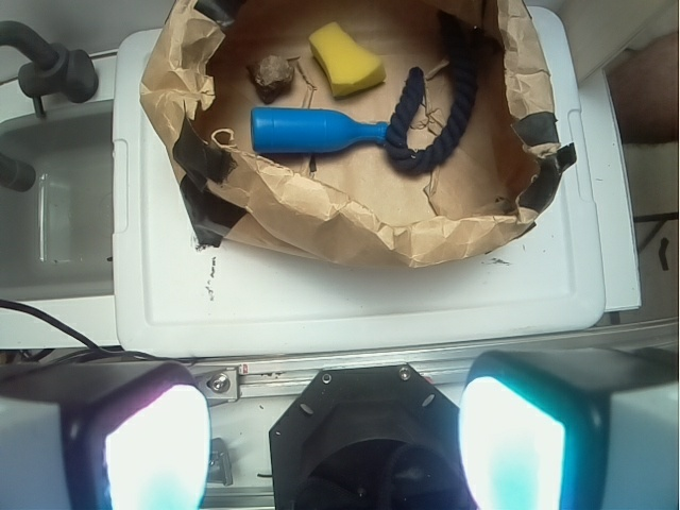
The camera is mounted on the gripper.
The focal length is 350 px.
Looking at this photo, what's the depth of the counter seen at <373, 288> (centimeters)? 28 centimeters
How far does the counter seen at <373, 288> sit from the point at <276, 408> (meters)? 0.13 meters
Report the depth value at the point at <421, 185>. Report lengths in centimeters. 29 centimeters
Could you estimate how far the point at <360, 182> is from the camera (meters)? 0.29 meters
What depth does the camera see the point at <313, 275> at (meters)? 0.29 meters
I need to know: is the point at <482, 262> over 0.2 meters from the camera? yes
